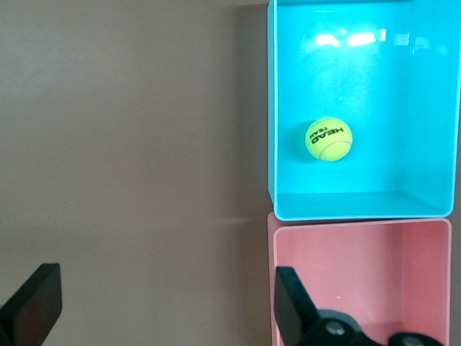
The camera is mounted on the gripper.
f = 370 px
### How wide is the tennis ball at <328, 134> where the fingers would close on it? Answer in centimetres. Answer in a sentence.
The tennis ball at <328, 134> is roughly 6 centimetres across.

